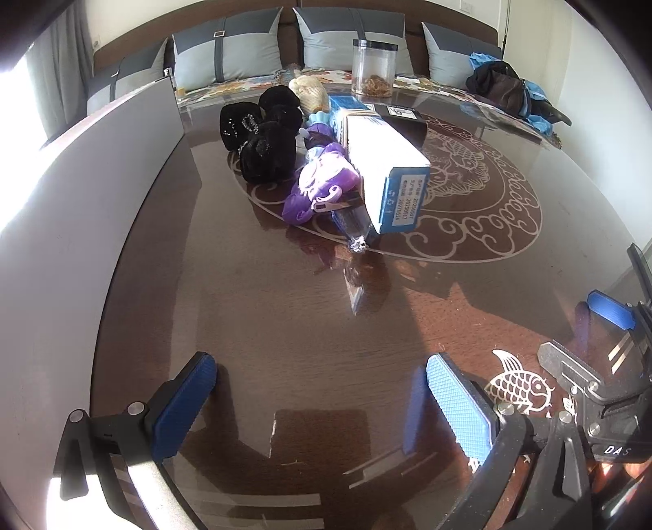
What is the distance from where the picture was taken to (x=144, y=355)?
0.115 metres

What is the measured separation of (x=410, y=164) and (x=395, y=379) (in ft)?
0.322

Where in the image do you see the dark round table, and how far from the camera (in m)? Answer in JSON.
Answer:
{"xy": [285, 334], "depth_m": 0.125}

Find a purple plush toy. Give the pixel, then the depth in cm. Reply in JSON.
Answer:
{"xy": [321, 183], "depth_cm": 13.7}

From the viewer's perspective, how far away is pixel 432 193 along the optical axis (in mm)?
192

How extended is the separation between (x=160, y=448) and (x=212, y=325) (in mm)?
80

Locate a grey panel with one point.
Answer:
[61,195]

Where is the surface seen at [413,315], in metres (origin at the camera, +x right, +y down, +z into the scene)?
(0.051, 0.018, 0.130)

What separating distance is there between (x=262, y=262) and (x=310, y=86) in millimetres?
257

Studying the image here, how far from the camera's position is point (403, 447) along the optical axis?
0.302 ft

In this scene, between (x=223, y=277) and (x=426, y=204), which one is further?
(x=426, y=204)

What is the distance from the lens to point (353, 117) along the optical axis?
0.131 m

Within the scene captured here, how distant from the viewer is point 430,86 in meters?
0.813

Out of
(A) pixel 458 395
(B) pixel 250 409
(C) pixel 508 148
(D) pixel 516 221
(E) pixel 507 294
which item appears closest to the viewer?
(A) pixel 458 395

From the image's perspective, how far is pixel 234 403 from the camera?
0.344ft

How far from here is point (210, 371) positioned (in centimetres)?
10.5

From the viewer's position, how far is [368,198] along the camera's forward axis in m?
0.126

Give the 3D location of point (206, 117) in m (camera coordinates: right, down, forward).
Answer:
(-0.191, -0.279, 0.326)

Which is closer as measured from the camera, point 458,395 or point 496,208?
point 458,395
